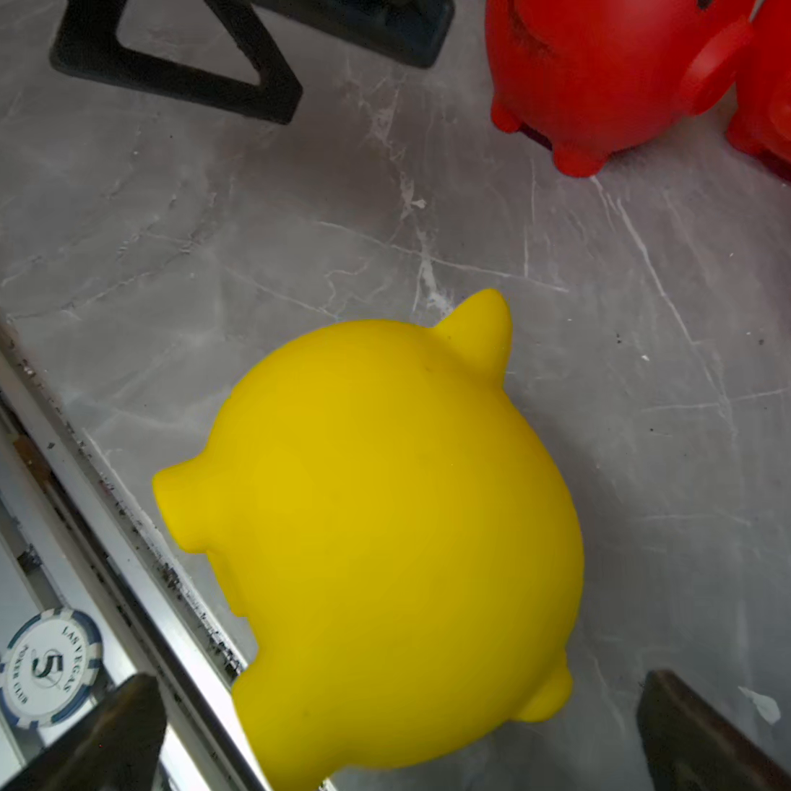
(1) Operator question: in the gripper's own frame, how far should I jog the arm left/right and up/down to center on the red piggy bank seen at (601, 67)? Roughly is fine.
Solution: To center the red piggy bank seen at (601, 67) on the tool axis, the gripper moves 3 inches to the right and 5 inches up.
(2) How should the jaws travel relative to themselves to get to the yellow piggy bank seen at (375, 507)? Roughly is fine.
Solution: 0 inches to the left; 1 inch up; 1 inch forward.
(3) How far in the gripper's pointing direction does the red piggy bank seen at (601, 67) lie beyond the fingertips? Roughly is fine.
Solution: 7 inches.
